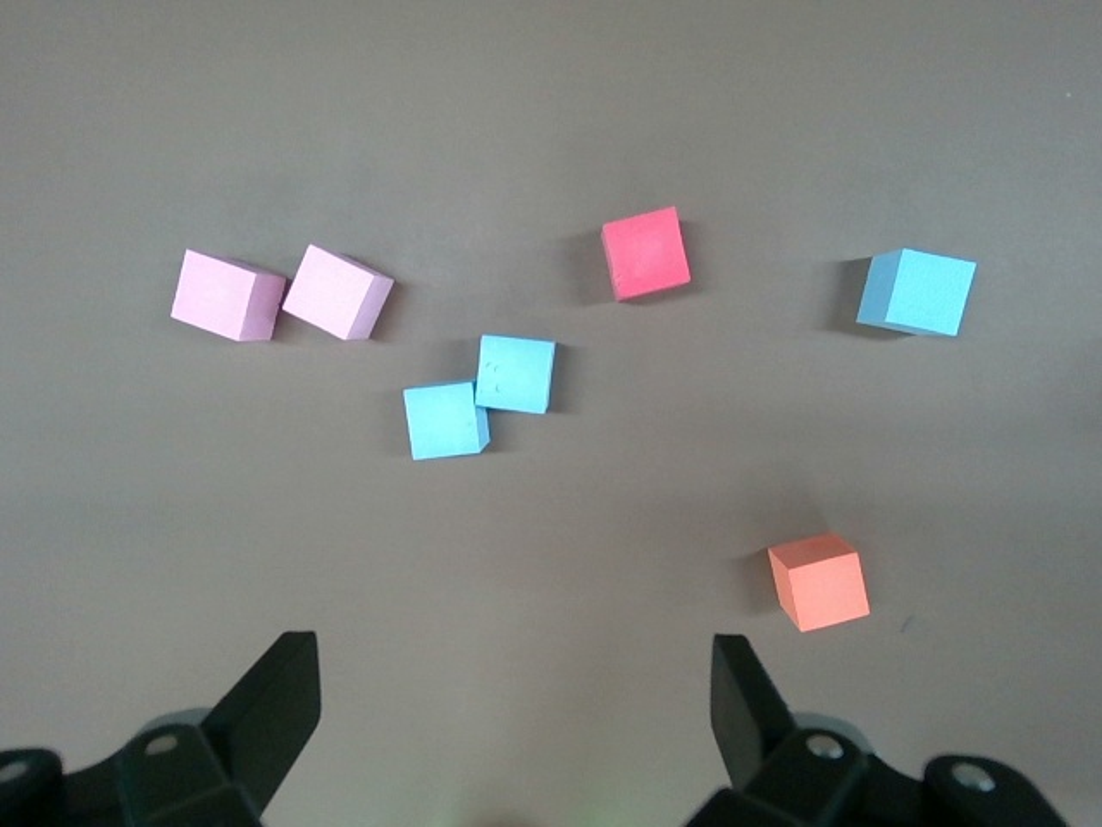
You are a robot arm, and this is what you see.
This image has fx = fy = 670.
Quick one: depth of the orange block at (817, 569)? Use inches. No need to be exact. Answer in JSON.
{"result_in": 23}

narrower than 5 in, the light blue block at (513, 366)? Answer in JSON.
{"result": true}

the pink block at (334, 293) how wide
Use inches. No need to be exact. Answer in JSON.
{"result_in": 3}

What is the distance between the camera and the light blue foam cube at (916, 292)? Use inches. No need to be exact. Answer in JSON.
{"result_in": 21}

